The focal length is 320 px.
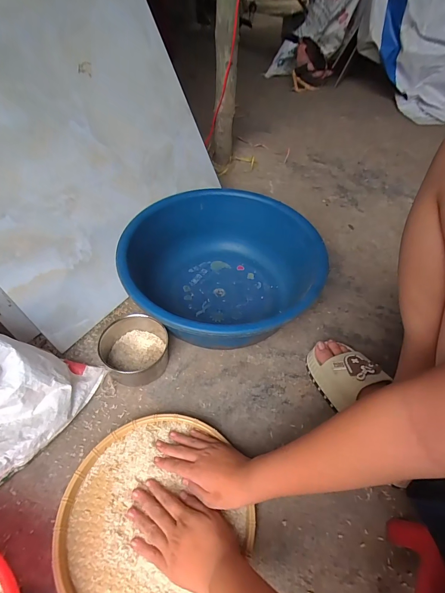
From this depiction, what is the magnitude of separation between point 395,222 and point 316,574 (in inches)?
34.22

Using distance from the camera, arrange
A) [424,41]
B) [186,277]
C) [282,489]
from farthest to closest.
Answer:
[424,41], [186,277], [282,489]

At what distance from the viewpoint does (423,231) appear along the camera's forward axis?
0.317 m

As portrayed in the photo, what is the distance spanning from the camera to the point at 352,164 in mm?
1180

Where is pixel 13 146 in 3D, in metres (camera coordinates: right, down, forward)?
(-0.352, -0.254, 0.535)

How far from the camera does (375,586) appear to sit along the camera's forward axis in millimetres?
421

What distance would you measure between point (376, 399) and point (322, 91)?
1.920 metres

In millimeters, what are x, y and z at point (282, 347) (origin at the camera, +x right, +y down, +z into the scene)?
(124, 105, 654)

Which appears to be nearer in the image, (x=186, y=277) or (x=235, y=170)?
(x=186, y=277)

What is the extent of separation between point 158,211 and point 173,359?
0.329m

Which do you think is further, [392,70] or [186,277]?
[392,70]

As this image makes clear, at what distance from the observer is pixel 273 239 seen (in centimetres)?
75.8

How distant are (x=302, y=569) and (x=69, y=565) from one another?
312 millimetres

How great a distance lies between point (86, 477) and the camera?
0.486 m

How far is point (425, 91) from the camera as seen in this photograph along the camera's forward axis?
154.3cm

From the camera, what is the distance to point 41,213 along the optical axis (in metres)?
0.574

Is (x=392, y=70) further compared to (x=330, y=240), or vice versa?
(x=392, y=70)

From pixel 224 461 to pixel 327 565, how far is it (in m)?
0.197

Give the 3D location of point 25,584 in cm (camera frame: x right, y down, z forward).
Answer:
(-25.4, 37.1, 40.8)

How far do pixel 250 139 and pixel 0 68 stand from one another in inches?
34.88

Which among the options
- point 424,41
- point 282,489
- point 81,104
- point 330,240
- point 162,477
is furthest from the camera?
point 424,41

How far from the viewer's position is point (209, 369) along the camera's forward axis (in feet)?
2.021

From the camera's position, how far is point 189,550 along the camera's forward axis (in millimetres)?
397
